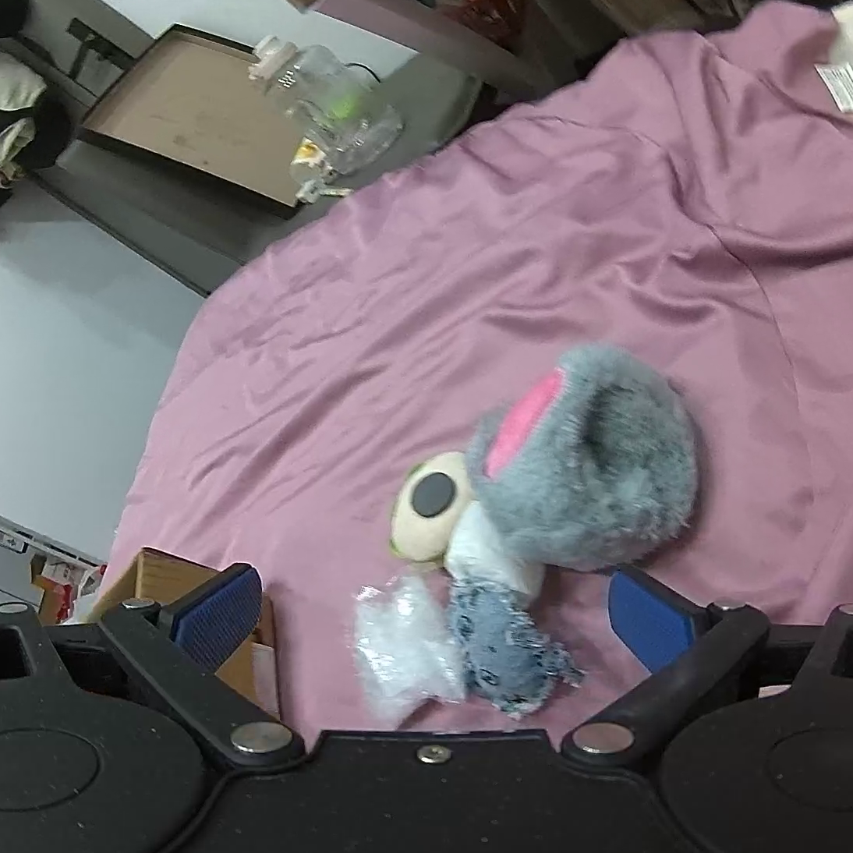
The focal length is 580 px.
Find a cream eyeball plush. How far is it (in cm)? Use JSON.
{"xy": [437, 494], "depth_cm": 27.6}
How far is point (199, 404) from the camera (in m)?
0.62
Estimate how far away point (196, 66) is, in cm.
83.6
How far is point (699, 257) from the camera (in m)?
0.24
